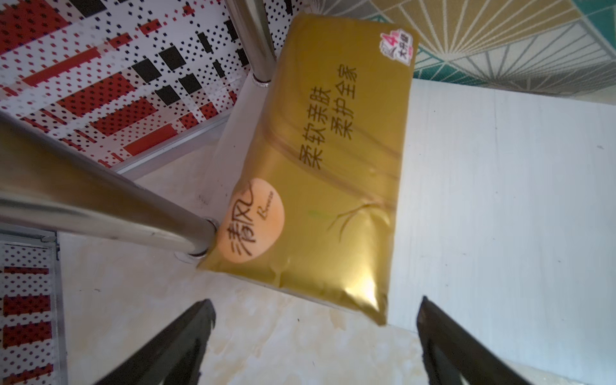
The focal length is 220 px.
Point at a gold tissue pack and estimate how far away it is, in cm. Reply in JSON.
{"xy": [306, 230], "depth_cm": 8.5}
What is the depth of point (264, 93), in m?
0.215
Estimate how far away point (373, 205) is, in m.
0.090
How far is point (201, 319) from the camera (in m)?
0.083
